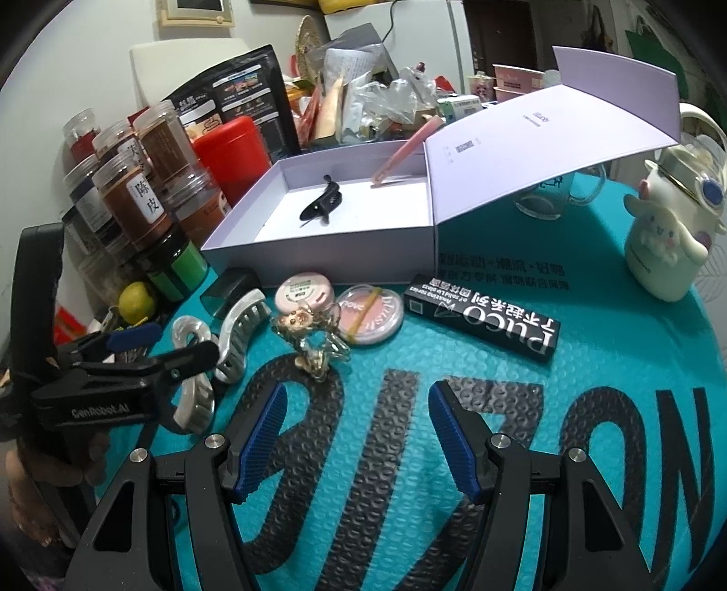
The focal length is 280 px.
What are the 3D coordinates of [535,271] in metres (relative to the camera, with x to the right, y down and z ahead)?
(0.159, -0.035, 0.213)

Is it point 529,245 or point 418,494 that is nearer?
point 418,494

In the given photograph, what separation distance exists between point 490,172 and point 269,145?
37.7cm

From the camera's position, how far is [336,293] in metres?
0.242

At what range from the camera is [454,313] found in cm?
18.5

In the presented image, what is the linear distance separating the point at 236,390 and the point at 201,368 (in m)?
0.062

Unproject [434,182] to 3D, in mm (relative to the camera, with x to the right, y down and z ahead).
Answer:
(67, -111, 220)

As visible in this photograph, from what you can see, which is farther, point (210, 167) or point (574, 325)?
point (210, 167)

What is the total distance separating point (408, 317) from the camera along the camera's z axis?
0.690 ft

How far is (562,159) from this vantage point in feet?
0.435

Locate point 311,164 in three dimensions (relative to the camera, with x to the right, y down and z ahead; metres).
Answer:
(-0.069, -0.217, 0.375)

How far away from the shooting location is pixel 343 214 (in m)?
0.324

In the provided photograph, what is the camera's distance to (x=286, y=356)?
0.212 m

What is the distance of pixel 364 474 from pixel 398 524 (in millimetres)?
37

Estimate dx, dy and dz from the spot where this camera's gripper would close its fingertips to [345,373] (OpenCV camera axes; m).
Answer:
(-0.010, 0.008, 0.062)

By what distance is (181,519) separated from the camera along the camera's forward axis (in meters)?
0.130

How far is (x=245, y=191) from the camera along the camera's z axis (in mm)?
346

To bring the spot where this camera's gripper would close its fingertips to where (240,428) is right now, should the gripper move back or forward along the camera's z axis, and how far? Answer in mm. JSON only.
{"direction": "back", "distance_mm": 48}

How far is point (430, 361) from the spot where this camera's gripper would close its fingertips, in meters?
0.073

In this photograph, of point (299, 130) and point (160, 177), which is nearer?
point (160, 177)

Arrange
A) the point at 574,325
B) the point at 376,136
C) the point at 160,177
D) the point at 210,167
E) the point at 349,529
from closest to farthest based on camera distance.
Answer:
the point at 349,529, the point at 574,325, the point at 160,177, the point at 210,167, the point at 376,136

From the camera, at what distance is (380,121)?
406 mm

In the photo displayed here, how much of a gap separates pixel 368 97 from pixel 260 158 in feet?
0.727

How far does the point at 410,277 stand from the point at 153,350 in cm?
28.7

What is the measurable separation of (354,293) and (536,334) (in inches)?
5.56

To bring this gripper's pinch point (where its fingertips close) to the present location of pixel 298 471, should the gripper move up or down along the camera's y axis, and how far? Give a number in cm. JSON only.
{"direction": "down", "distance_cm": 6.4}

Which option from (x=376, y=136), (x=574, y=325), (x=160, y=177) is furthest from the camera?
(x=376, y=136)
